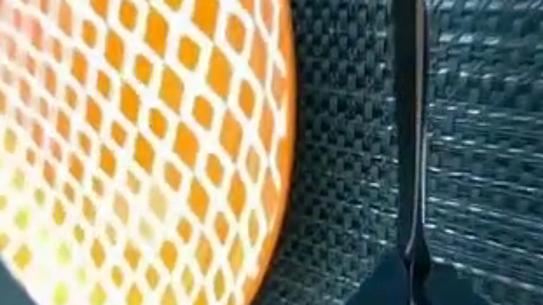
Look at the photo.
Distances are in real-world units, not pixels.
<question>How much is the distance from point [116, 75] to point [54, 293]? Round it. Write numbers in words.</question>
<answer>ten centimetres</answer>
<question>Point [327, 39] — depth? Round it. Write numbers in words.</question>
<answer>fourteen centimetres</answer>
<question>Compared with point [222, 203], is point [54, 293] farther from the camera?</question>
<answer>yes</answer>
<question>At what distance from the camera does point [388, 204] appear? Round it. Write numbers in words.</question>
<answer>fourteen centimetres</answer>
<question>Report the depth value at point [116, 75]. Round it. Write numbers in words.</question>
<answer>twenty centimetres</answer>
